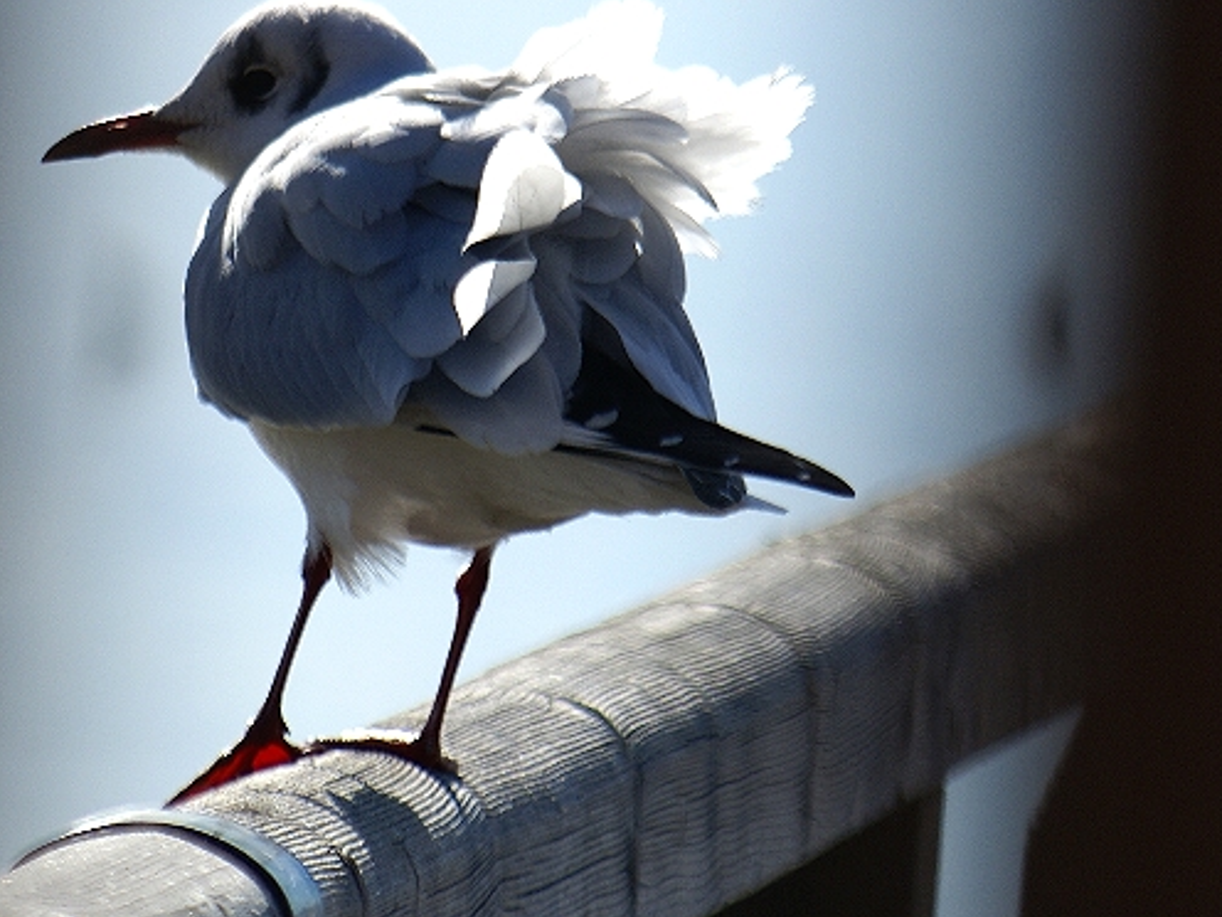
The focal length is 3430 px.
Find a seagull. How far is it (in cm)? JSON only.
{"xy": [457, 292], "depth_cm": 71.7}
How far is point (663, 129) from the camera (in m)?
0.755
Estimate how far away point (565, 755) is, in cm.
60.1
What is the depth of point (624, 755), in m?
0.603
